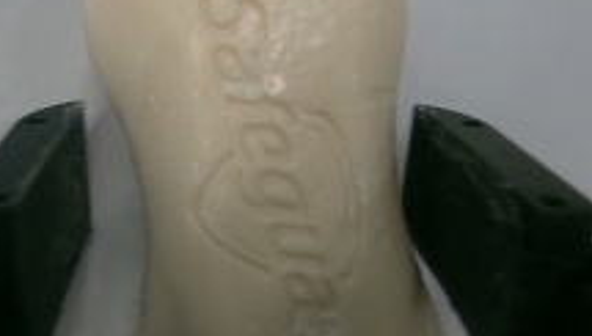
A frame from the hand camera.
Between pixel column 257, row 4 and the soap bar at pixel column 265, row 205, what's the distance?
1.0 in.
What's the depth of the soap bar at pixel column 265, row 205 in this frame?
3.0 in.
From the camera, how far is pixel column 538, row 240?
2.9 in.
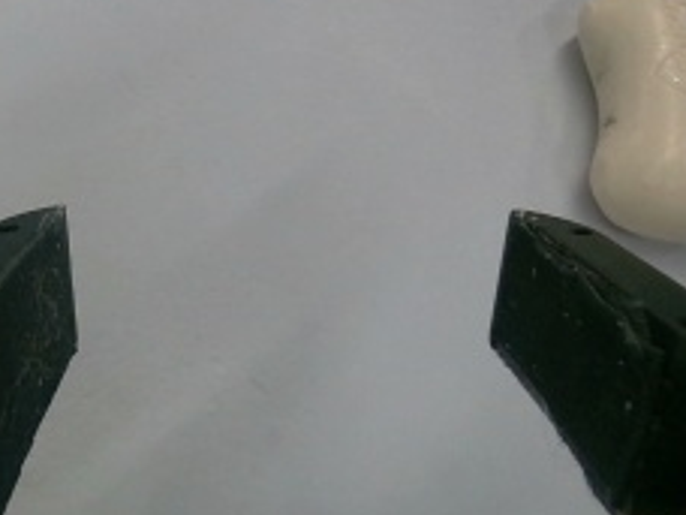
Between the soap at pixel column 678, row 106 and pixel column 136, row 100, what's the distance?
6.5 in.
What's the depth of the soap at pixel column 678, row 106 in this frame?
8.3 in.
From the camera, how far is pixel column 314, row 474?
6.9 in.
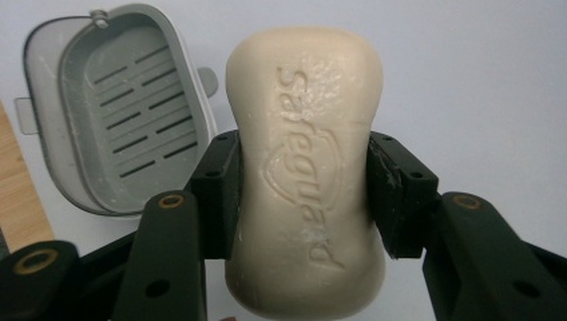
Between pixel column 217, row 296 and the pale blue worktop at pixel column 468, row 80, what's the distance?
9.7 in.
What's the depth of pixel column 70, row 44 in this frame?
7.0 in.
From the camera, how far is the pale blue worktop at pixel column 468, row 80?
9.0 in.
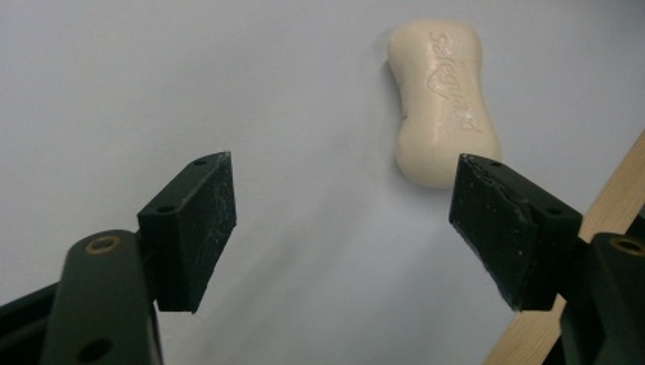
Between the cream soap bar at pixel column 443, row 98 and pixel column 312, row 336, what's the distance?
5.0 in.
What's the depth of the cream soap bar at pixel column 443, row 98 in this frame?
6.2 in.
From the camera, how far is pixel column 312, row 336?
5.9 in.
